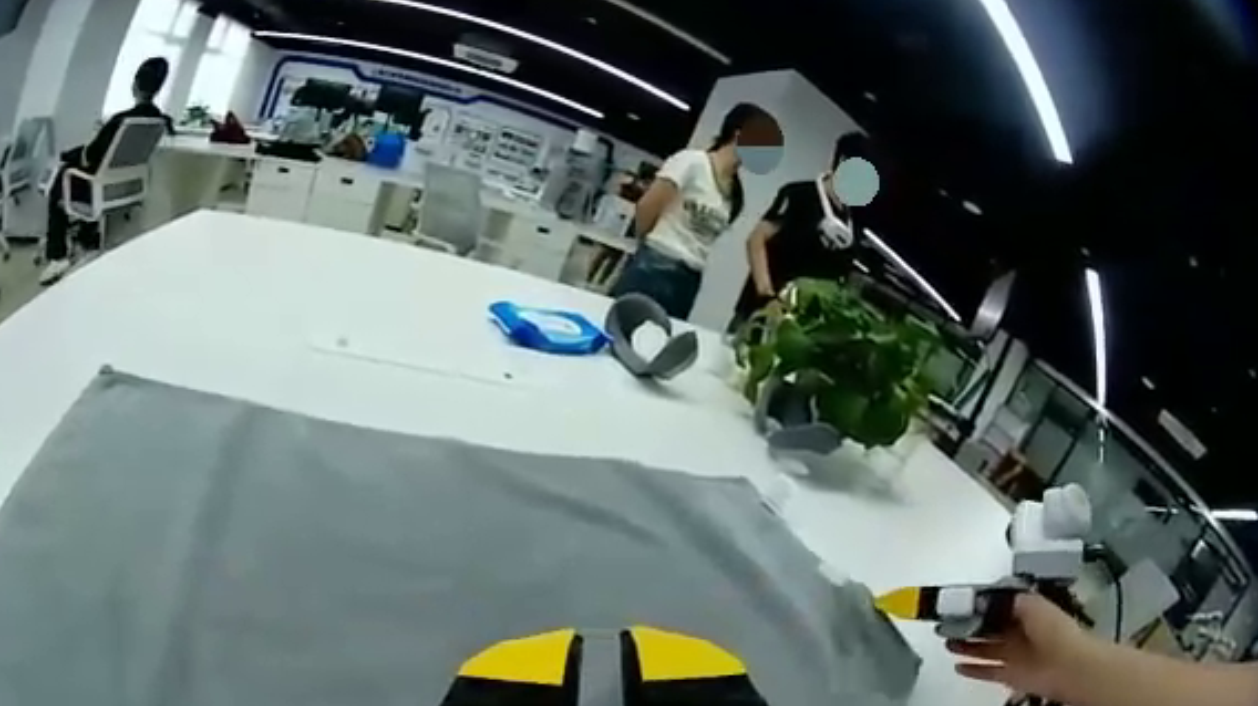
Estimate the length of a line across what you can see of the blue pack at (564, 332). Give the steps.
Real span ~ 18.5 cm
Endpoints: (494, 321), (608, 340)
Span in the image = sqrt((608 - 494)**2 + (340 - 321)**2) = 116 px
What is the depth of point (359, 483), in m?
0.30
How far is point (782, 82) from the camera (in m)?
2.78
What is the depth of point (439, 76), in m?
4.30
